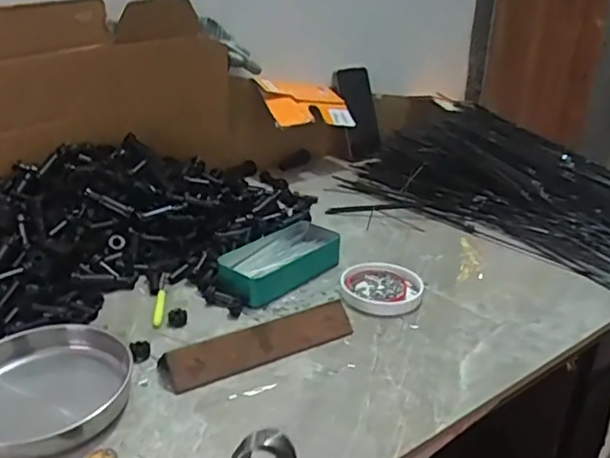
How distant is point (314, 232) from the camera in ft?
2.48

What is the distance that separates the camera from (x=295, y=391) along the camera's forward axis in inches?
20.05

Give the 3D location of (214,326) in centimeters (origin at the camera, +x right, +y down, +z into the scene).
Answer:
(-9.3, 10.0, 60.2)

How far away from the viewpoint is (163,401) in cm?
49.1

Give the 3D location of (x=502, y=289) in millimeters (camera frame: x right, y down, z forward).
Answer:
(234, 72, 698)

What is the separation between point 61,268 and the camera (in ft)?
2.14

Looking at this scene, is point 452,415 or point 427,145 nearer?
point 452,415

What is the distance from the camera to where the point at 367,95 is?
3.690 feet

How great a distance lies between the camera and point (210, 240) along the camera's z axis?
74.8 centimetres

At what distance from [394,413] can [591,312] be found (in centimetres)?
30.5

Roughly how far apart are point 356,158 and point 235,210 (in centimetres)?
38.1

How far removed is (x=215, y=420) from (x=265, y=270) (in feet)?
0.72

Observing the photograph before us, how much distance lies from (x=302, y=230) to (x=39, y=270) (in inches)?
12.25

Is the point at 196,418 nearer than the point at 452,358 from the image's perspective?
Yes

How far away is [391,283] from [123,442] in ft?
1.11

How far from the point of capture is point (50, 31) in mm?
776

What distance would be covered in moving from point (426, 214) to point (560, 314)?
0.933ft

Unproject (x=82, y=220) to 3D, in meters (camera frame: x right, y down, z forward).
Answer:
(-0.274, -0.011, 0.725)

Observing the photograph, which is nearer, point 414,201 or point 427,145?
point 414,201

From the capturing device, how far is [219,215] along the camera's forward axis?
784 millimetres

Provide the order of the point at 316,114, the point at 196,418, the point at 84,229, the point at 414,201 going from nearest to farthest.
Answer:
the point at 196,418 → the point at 84,229 → the point at 414,201 → the point at 316,114

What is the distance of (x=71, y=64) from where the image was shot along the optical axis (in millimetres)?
822

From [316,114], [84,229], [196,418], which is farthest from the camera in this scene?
[316,114]
